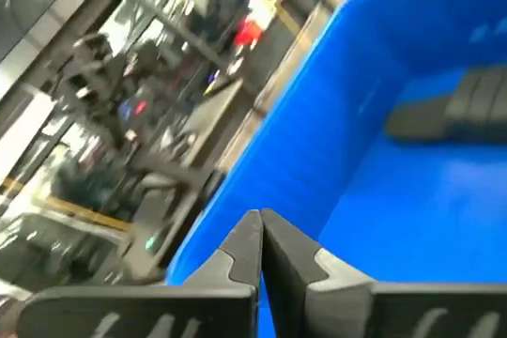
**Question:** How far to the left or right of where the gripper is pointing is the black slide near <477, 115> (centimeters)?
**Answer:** Roughly 30.4 cm right.

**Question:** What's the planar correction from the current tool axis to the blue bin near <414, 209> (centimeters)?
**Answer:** The gripper should go 23.8 cm right and 14.4 cm down.

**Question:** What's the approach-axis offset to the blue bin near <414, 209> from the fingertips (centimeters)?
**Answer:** Roughly 27.6 cm.

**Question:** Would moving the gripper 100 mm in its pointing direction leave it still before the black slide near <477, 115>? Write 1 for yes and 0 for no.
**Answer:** 1

